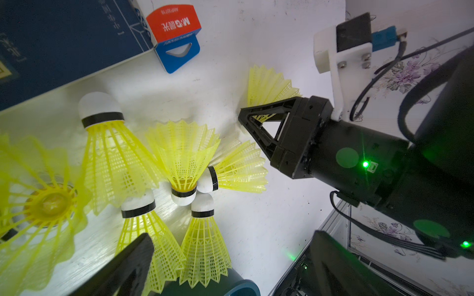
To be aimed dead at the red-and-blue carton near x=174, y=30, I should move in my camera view up.
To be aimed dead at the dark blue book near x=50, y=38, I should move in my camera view up.
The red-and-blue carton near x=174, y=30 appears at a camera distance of 14 cm.
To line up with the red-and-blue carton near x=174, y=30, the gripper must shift left.
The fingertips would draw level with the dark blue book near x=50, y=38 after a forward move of 6 cm.
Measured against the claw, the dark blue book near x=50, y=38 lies left.
